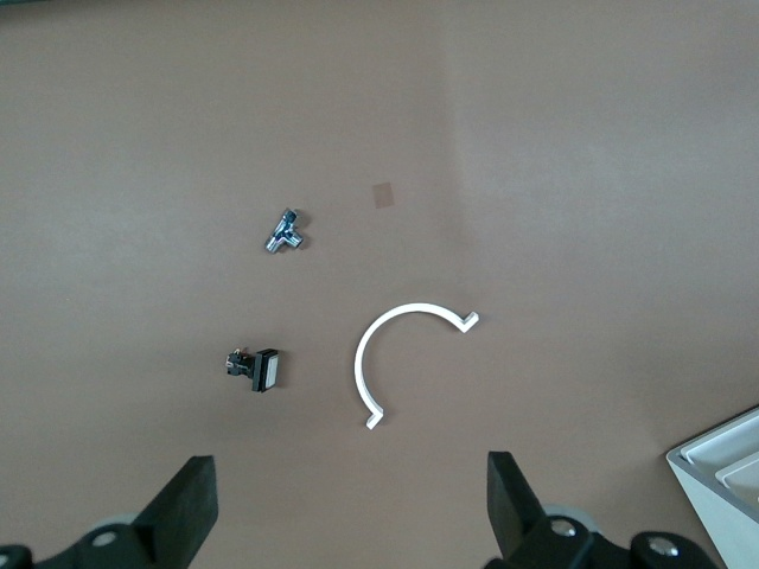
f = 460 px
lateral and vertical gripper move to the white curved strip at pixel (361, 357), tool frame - left by 1.8 centimetres and down by 6.0 centimetres
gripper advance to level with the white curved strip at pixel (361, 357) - 41.4 centimetres
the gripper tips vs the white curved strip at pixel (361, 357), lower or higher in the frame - lower
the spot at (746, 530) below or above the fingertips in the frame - below
